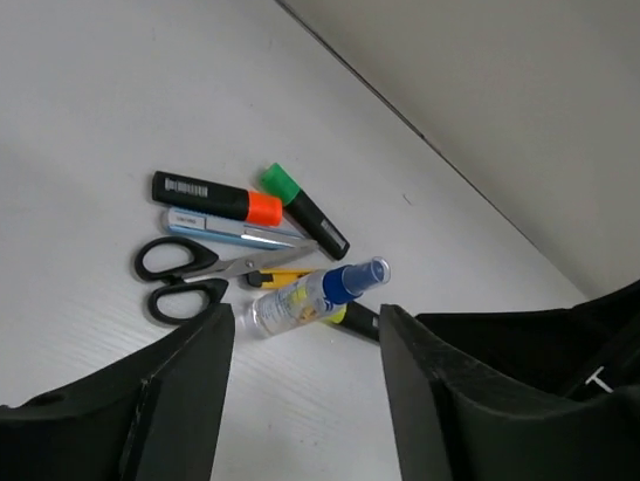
Camera-to-point at (x=466, y=165) range? 0.667 m
Find the depth of the point at (x=437, y=55). 0.546 m
Kindly provide the distance between the point at (x=466, y=165) and the point at (x=199, y=266). 0.467 m
